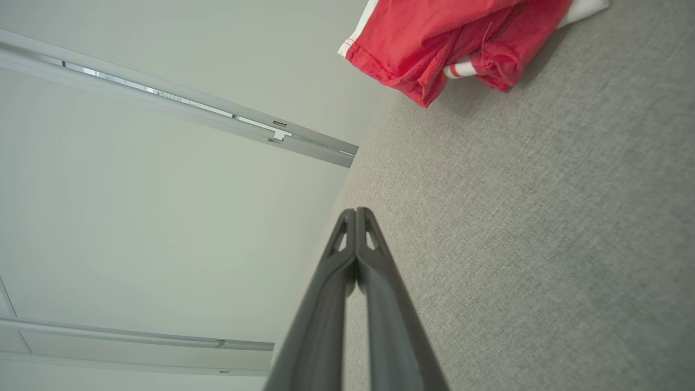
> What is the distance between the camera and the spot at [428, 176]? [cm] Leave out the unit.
23.7
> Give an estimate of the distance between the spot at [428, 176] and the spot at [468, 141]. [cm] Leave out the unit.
4.7
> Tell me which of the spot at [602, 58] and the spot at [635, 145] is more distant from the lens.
spot at [602, 58]
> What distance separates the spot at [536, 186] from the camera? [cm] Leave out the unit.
14.8
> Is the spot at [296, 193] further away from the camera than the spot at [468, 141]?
yes
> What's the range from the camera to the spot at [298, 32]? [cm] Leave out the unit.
53.8
